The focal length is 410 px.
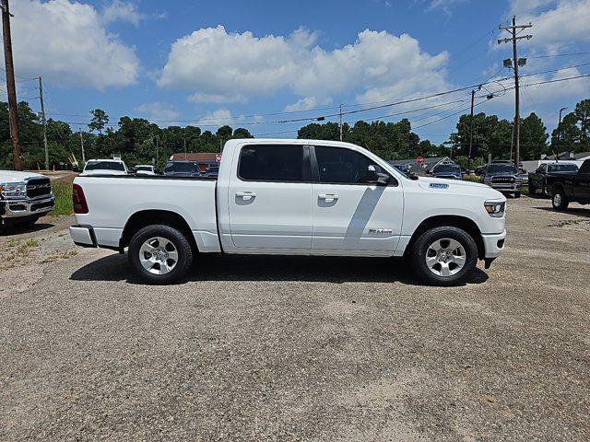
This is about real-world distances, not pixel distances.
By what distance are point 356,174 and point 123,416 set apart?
12.2 ft

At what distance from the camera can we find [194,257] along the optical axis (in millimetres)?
6188

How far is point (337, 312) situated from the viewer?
14.5 feet

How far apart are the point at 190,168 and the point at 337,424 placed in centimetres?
1760

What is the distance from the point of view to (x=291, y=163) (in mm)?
5301

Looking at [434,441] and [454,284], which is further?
[454,284]

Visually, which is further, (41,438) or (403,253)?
(403,253)

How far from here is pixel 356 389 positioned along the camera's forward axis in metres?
2.97

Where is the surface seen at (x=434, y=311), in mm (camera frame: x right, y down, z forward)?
(1505, 978, 4465)

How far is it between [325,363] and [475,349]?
1.34 metres

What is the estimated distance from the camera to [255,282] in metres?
5.46

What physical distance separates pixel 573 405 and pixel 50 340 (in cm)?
421

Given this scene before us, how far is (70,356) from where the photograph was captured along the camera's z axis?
344 cm

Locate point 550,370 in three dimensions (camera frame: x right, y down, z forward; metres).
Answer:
(2.00, 1.17, 3.25)

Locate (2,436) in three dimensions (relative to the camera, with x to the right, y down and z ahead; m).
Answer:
(-1.73, 1.28, 2.45)

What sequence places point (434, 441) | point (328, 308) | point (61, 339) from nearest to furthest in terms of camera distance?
point (434, 441)
point (61, 339)
point (328, 308)

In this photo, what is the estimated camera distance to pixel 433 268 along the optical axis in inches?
210

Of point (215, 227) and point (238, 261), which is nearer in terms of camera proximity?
point (215, 227)

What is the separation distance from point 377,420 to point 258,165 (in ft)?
11.4

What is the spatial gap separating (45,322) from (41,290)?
1297 mm

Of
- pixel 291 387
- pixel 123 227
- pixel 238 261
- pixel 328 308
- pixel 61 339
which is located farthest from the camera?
pixel 238 261

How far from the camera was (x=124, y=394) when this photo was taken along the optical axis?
2891 mm

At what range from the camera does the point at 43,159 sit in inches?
2665
